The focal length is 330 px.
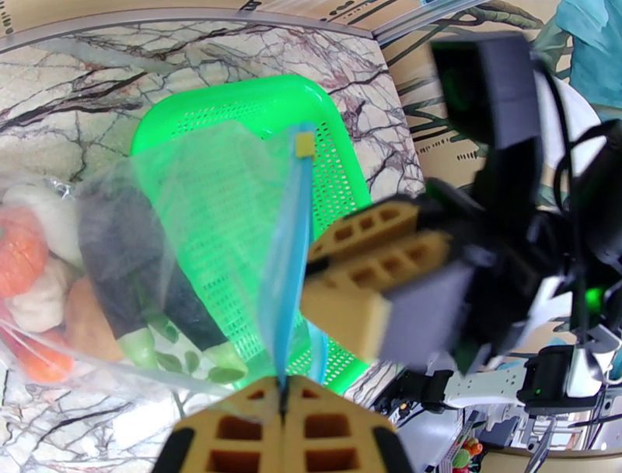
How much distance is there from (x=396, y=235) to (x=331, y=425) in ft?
0.310

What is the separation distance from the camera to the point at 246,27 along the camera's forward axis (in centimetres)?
45.4

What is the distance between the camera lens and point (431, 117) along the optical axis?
2.238 ft

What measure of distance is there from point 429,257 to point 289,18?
55.2 cm

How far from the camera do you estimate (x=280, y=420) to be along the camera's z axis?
6.6 centimetres

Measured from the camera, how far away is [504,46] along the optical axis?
0.074m

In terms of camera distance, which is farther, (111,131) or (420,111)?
(420,111)

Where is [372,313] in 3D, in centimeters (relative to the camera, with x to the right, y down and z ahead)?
(3.0, 2.9, 11.2)

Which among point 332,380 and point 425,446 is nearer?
point 332,380

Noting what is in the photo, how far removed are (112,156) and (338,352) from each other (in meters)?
0.381

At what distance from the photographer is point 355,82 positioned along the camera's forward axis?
1.961 ft

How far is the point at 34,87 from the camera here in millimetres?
263

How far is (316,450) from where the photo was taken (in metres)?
0.057

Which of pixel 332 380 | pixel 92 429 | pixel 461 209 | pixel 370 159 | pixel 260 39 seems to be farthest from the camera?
pixel 370 159

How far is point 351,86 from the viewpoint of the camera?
58.6 centimetres

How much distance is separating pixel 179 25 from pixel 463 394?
0.759m

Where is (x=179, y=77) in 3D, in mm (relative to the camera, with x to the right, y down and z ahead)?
(-145, -206, 383)

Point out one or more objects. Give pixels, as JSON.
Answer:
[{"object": "thin light-blue zipper strip", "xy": [290, 257]}, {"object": "bright green mesh basket", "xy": [233, 101]}]
